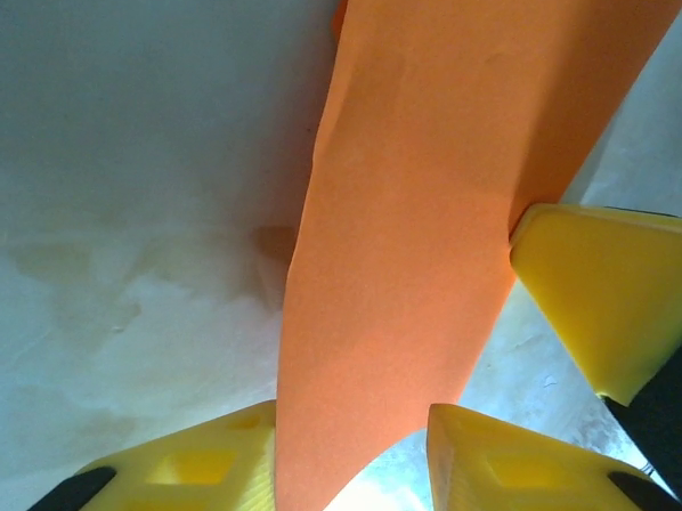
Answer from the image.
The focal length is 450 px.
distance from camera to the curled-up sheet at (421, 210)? 10.5 cm
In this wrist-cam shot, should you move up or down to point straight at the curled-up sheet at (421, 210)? up
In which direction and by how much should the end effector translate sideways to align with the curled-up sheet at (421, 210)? 1.4 cm to the right
